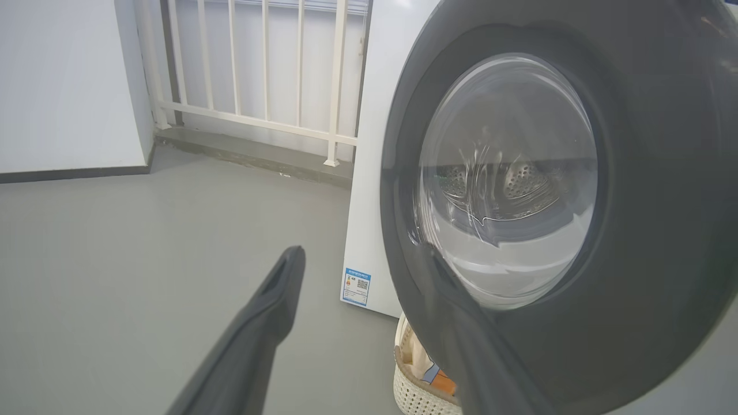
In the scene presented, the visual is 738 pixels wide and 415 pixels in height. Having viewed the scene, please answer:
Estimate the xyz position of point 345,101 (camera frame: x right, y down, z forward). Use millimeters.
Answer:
(-96, -457, 1330)

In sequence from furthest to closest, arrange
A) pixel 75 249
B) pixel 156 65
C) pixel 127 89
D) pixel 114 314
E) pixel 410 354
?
pixel 156 65, pixel 127 89, pixel 75 249, pixel 114 314, pixel 410 354

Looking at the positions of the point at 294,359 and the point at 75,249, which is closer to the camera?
the point at 294,359

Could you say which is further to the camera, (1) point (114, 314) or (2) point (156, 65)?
(2) point (156, 65)

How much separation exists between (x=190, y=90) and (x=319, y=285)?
1293 mm

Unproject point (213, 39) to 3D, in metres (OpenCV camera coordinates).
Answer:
(-0.726, -0.761, 1.334)

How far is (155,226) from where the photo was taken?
984mm

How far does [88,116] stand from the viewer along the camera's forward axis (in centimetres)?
109.3

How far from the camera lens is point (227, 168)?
1.520 m

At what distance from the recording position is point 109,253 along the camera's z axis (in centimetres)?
83.1

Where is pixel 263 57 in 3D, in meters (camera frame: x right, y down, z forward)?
(-0.481, -0.662, 1.327)

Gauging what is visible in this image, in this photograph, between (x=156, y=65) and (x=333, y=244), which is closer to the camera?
(x=333, y=244)

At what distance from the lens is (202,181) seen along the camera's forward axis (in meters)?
1.357

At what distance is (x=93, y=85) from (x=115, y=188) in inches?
16.57

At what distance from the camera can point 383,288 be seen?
685mm

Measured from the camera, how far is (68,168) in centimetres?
113.9

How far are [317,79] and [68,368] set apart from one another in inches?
48.87

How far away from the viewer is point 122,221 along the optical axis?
3.231ft

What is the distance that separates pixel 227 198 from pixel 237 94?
560 mm

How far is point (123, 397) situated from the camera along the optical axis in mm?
484

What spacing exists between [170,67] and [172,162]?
1.557ft

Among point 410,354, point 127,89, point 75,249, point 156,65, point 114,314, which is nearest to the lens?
point 410,354

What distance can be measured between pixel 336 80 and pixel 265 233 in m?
0.721
